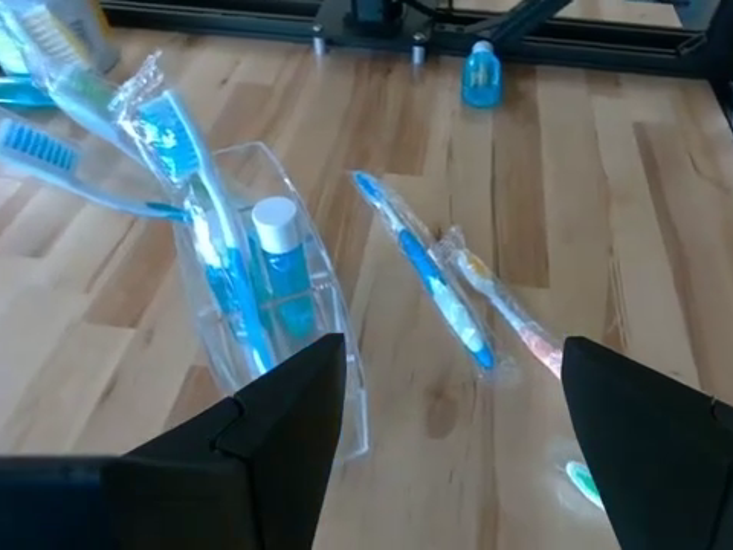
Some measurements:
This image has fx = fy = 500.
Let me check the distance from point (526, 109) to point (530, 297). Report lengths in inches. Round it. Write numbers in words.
nine inches
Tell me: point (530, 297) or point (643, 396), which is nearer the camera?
point (643, 396)
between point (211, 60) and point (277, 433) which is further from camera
point (211, 60)
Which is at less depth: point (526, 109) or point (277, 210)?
point (277, 210)
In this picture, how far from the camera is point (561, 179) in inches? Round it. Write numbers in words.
sixteen inches
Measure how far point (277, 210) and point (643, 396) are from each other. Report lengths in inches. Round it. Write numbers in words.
eight inches
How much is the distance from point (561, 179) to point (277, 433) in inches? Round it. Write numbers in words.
fifteen inches
